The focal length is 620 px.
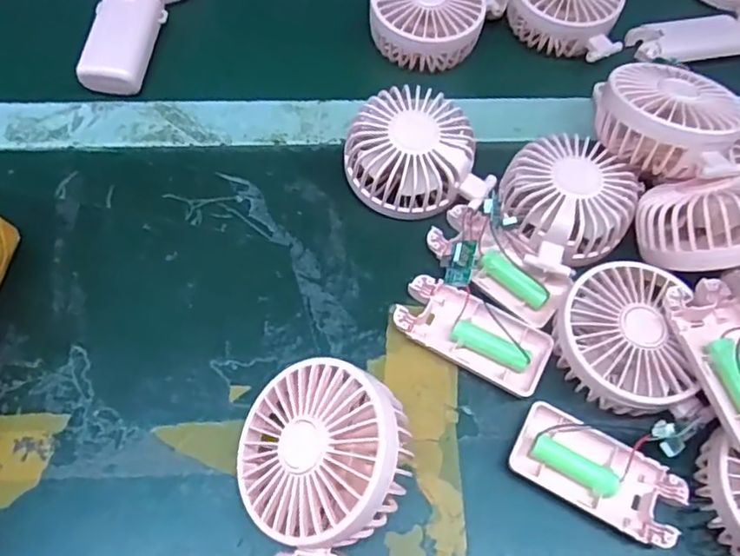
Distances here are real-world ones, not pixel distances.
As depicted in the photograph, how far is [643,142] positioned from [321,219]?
21.2 cm

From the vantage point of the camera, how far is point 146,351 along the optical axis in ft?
1.233

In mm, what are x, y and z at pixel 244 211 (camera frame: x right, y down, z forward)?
(-86, -46, 427)

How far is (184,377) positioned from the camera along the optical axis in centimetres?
37.0

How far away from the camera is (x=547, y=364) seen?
37.6 cm

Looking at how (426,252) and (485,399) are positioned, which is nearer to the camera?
(485,399)

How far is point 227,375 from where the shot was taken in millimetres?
371

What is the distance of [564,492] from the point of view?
0.343 meters

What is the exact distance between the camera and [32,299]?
0.386 meters

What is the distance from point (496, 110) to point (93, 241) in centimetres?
30.3

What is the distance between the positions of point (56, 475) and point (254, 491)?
0.118 meters

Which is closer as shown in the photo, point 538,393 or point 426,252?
point 538,393

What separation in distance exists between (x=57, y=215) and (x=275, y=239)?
14.5cm

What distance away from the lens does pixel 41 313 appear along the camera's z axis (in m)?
0.382

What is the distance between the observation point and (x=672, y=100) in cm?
38.5

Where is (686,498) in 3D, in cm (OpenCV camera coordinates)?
(17.3, 12.0, 34.0)

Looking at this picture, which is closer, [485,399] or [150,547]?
[150,547]

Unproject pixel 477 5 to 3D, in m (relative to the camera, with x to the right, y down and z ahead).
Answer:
(0.082, -0.209, 0.478)

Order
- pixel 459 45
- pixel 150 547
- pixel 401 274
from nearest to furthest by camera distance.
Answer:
pixel 150 547, pixel 401 274, pixel 459 45

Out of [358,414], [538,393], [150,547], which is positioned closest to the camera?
[358,414]

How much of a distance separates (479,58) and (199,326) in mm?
308

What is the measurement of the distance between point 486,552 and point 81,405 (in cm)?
24.2

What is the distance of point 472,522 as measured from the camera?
13.39 inches
